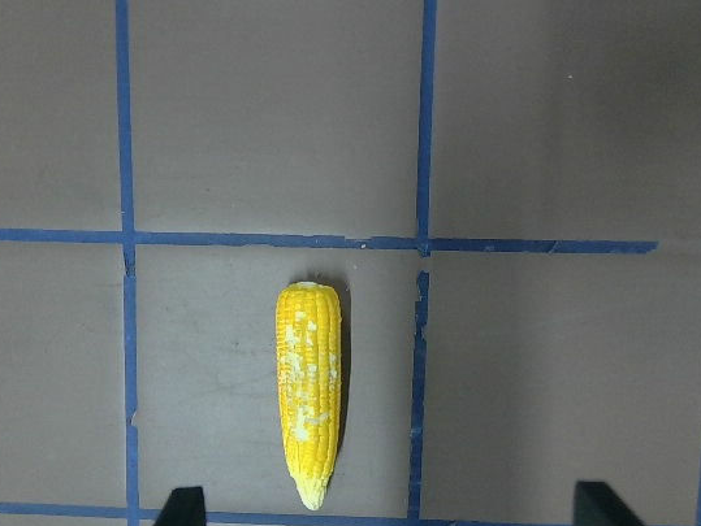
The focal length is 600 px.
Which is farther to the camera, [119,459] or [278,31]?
[119,459]

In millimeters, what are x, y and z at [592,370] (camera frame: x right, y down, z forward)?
(220, 98, 551)

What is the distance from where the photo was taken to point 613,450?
0.557 m

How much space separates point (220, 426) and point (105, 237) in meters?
0.205

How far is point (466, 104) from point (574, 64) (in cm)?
9.7

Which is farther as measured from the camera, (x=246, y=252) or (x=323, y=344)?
(x=246, y=252)

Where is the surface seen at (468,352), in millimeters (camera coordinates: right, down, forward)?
(108, 82, 551)

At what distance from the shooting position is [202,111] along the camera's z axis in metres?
0.535

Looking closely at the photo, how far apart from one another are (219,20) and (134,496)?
0.447 metres

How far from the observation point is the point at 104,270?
549mm

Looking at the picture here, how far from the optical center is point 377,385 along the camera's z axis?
556 mm

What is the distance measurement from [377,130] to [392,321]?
0.171m

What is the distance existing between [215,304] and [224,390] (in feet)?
0.268

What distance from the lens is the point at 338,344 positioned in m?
0.519

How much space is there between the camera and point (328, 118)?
21.04 inches

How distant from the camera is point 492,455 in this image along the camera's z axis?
22.03 inches

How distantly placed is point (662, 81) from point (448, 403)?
33.8cm

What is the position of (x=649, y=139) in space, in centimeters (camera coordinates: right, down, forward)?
(25.9, -10.7, 53.3)

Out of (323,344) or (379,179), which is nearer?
(323,344)

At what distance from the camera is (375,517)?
0.567 m

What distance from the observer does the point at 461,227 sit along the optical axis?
54.1 cm
